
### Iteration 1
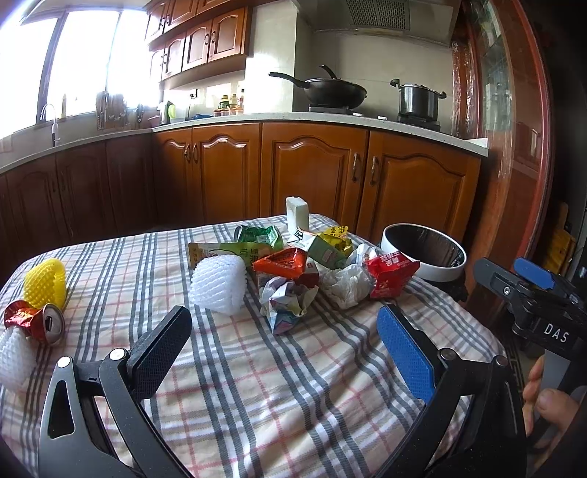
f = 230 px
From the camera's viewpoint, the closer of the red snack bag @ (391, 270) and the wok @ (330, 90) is the red snack bag.
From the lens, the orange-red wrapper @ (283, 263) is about 27 cm away.
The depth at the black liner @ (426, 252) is 50 cm.

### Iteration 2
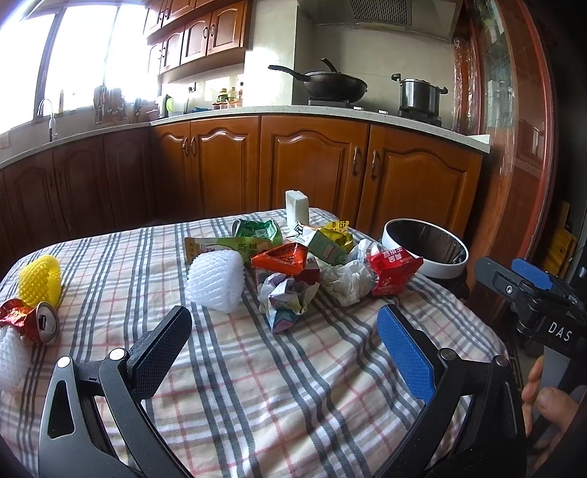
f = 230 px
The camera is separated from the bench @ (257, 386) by 17 cm.
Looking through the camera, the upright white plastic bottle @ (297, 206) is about 40 cm away.
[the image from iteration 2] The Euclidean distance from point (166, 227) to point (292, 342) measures 36 cm.
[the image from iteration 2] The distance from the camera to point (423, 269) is 34 cm.

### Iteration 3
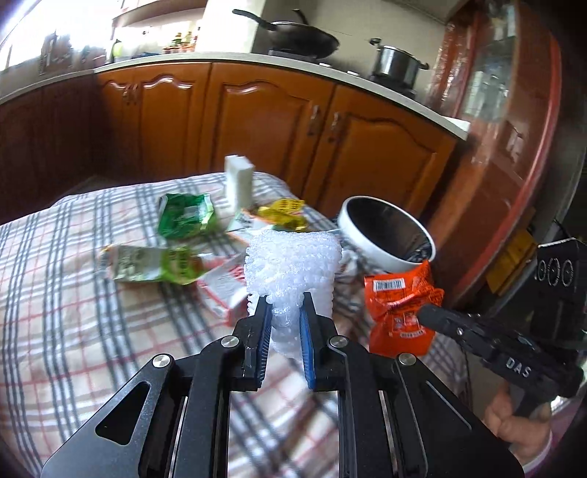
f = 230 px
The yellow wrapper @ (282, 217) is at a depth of 31 cm.
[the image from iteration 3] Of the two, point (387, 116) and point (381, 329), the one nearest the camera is point (381, 329).

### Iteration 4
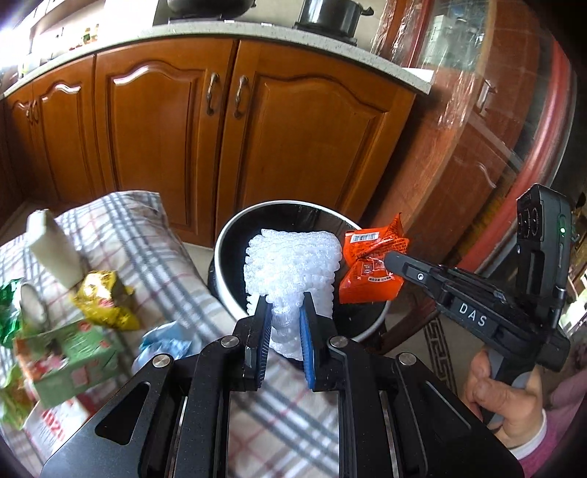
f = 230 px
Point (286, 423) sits 13 cm from the camera.
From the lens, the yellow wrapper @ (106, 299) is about 13 cm away.

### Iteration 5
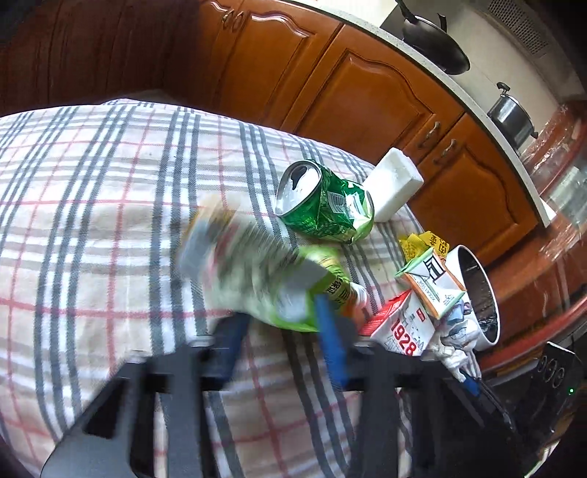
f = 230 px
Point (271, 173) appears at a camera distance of 22 cm.
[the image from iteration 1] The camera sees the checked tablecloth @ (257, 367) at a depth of 20 cm.
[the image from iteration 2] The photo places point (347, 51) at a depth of 99 cm.
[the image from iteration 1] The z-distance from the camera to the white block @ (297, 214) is 42 cm.
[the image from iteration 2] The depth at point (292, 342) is 22 cm.
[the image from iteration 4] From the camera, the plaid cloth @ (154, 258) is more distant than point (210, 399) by 16 cm.
